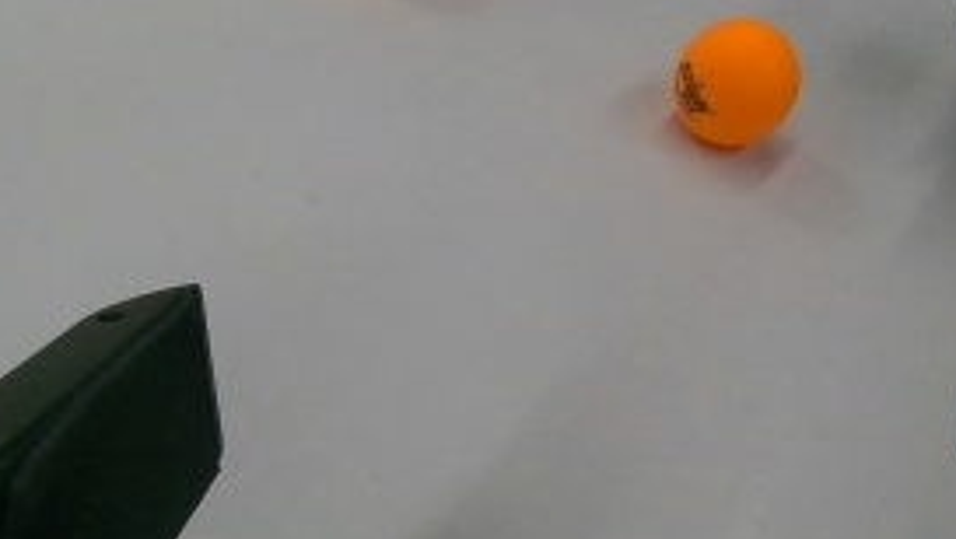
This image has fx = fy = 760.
> Would the orange ball seen at (737, 78) go between two walls 10 centimetres apart? Return a boolean.
true
> Checking: how far is the orange ball seen at (737, 78) from my camera right now?
~23.3 centimetres
